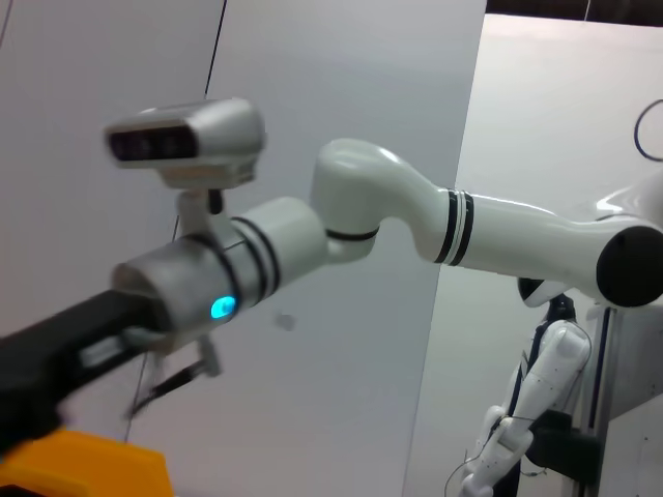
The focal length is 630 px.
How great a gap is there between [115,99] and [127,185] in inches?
4.32

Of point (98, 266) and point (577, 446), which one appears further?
point (577, 446)

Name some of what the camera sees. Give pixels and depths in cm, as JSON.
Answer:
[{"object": "yellow bin", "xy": [84, 467], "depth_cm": 57.7}]

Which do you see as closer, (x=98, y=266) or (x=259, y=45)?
(x=98, y=266)

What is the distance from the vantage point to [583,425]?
6.574 feet

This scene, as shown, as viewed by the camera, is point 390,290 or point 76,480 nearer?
point 76,480

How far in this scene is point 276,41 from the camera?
3.201 feet

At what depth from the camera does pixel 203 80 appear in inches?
38.28

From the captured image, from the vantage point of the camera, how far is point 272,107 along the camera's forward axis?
3.132 ft

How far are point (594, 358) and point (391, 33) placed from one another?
1.478 meters

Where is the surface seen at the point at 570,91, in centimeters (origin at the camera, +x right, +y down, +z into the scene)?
(103.2, -67.3, 267.8)

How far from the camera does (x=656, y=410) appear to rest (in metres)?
1.813

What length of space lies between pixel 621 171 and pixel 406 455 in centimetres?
213.2

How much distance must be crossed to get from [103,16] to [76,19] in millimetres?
51

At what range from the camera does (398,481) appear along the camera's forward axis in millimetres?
817

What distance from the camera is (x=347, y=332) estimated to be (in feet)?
2.847

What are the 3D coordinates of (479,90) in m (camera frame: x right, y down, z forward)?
(0.668, -0.698, 2.749)

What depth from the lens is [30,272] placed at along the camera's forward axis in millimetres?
669
